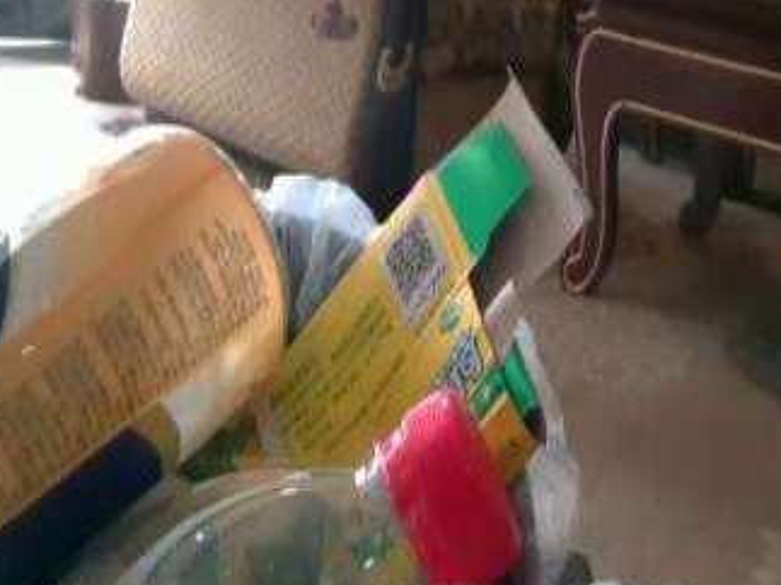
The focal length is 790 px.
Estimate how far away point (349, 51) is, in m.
1.706
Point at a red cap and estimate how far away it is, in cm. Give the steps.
Pixel: (453, 508)
Endpoints: (400, 517), (497, 472)
Apparent size = sqrt((497 - 400)^2 + (517 - 472)^2) = 107 px
Physical size ≈ 2.1 cm
Depth = focal length * physical size / apparent size = 790 * 2.1 / 107 = 15.5 cm
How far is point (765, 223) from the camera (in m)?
2.451
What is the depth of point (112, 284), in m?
0.191
